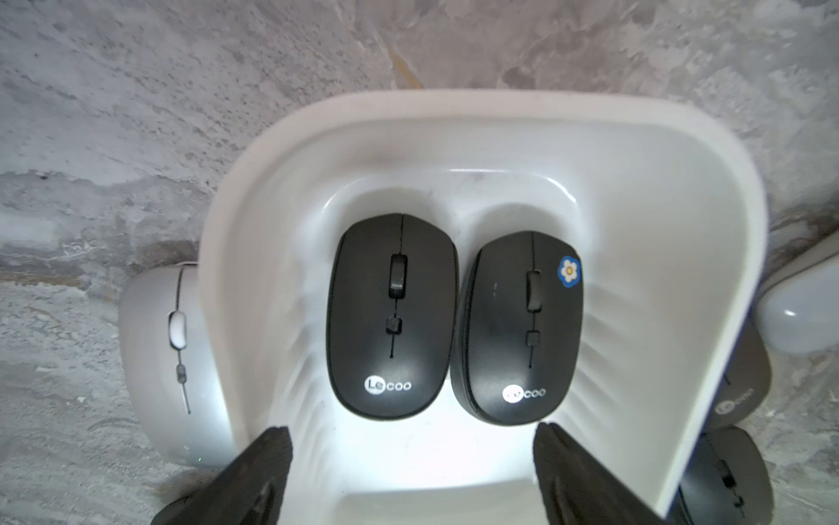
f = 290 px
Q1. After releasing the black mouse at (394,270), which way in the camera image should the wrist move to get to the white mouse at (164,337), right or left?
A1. left

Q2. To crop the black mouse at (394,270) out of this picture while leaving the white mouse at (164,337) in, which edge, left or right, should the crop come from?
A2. right

